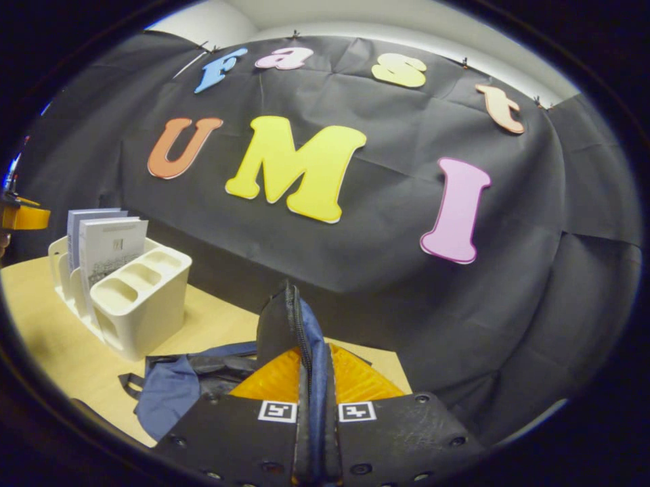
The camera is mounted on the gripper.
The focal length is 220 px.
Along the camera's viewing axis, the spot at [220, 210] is 59.6 cm out.
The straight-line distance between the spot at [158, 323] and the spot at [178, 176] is 56.9 cm.
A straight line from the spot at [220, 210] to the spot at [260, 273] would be 24.3 cm long.
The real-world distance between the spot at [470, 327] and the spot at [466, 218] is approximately 34.3 cm.
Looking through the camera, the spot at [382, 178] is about 53.7 cm away.
